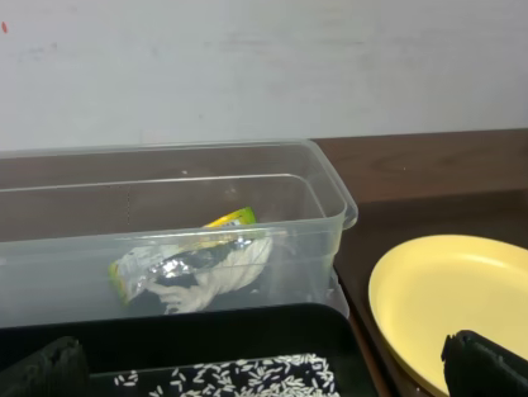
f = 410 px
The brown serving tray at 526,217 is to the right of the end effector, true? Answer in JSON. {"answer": true}
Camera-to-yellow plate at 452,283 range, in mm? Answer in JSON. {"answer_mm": 347}
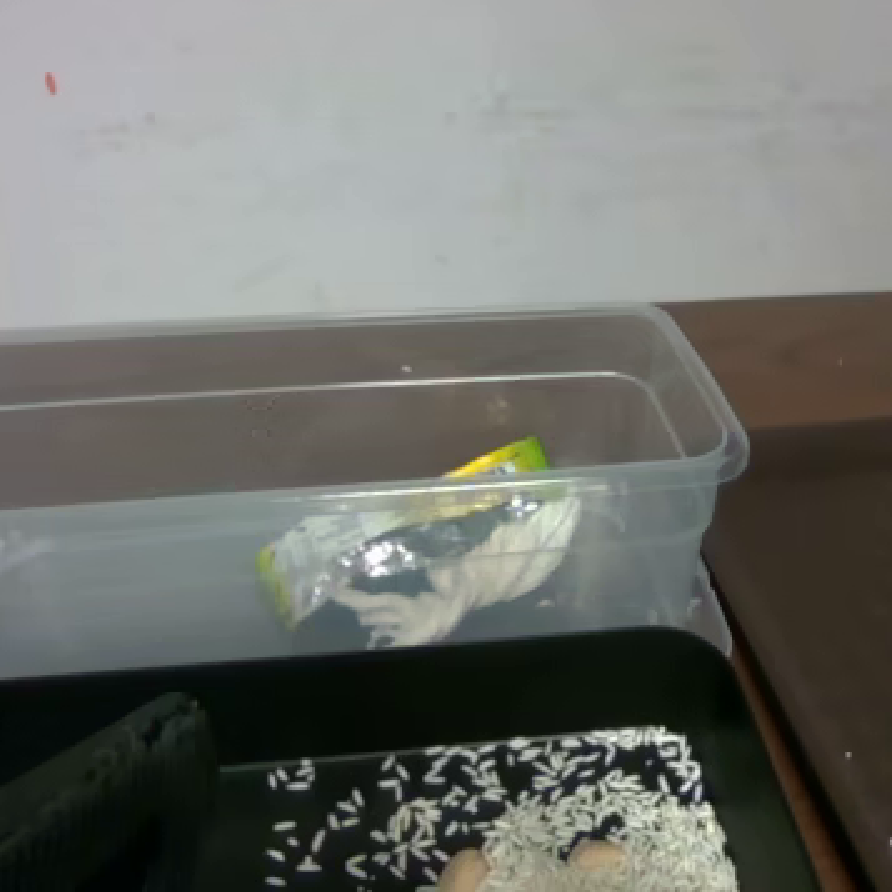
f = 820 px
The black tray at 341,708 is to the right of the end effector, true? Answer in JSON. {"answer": false}
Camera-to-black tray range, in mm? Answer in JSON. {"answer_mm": 264}
